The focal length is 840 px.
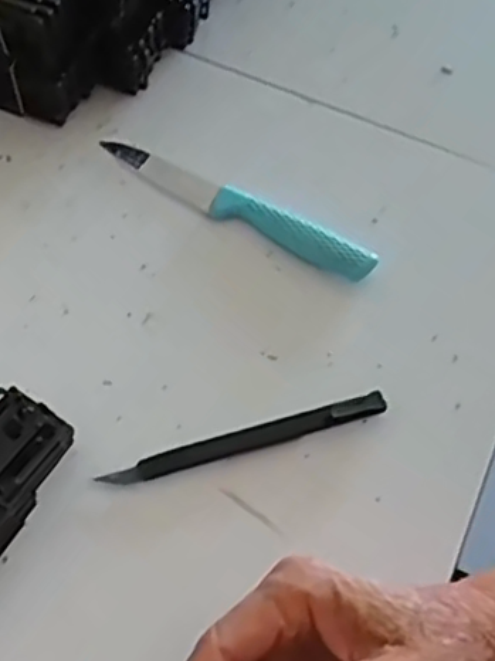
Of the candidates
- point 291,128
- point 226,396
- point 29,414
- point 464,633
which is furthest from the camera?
point 291,128

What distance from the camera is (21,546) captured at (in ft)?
1.237

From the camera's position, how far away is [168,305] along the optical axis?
456 mm

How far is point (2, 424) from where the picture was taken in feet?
1.214

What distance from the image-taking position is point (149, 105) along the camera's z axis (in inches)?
24.62

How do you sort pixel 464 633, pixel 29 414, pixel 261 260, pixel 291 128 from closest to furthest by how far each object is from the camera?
pixel 464 633 → pixel 29 414 → pixel 261 260 → pixel 291 128

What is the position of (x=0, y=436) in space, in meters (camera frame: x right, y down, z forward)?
(-0.110, 0.047, 0.369)

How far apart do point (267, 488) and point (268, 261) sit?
5.40 inches

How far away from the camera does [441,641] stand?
30.7 centimetres

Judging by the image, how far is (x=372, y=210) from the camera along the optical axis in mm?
603

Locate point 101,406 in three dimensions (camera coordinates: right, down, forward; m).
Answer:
(-0.074, 0.038, 0.421)

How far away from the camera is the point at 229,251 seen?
1.562 feet

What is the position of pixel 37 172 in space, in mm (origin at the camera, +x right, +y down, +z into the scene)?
(-129, -98, 505)

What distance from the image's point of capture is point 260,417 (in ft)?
1.394

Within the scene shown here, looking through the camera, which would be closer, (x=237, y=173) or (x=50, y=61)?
(x=50, y=61)

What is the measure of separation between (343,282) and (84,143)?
0.187 meters

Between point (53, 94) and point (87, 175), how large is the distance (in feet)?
0.179

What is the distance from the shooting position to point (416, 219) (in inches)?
23.14

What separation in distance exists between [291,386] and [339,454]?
43mm

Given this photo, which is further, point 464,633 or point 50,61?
point 50,61

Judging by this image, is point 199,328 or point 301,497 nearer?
point 301,497

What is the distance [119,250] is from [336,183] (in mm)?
197

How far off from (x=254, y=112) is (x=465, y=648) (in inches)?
15.72
